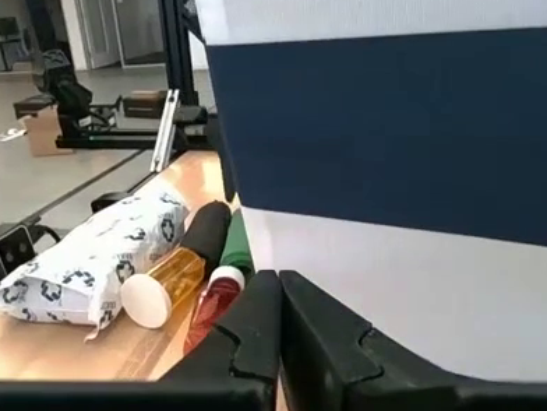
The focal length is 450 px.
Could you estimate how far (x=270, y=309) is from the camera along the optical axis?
0.266 feet

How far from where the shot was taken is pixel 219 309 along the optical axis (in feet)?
1.105

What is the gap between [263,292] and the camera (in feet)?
0.294

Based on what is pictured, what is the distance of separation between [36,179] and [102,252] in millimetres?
3163

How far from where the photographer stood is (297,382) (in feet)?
0.277

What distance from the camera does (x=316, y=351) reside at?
0.073 meters

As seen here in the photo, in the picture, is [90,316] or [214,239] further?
[214,239]

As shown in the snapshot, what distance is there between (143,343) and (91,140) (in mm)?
603

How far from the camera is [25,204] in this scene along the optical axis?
269.8 cm

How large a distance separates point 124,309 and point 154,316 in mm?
45

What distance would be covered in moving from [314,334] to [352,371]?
1.3 cm

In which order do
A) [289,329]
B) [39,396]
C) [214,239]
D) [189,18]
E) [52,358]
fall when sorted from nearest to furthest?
[39,396] < [289,329] < [52,358] < [214,239] < [189,18]

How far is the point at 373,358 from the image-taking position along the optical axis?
0.064 meters

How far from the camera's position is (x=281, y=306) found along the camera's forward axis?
8.6 centimetres

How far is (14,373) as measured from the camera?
30.9cm

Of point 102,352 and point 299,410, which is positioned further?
point 102,352

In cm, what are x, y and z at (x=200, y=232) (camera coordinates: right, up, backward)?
(-7.2, -2.6, -43.3)

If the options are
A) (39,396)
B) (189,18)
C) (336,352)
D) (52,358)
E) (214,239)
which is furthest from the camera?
(189,18)

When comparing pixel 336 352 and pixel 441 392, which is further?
pixel 336 352

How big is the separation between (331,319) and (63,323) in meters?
0.347

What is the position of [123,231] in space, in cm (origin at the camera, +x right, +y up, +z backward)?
(-13.7, -2.4, -40.0)

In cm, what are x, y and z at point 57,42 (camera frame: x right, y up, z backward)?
(-37.4, 28.2, -75.1)

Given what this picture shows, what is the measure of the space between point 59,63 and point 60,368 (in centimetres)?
62.4
